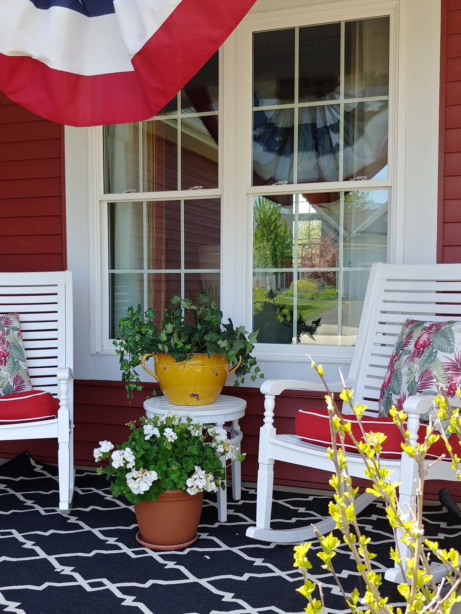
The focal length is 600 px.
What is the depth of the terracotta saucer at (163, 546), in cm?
240.0
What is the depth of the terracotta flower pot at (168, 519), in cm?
238.7
